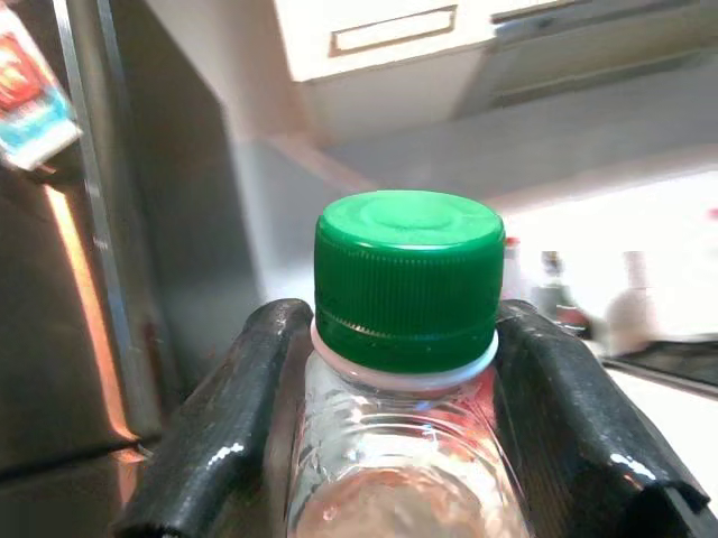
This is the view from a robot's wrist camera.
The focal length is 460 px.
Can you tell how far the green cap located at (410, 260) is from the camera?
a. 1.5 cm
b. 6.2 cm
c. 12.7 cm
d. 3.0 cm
b
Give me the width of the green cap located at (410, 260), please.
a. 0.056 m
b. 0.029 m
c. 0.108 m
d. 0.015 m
b
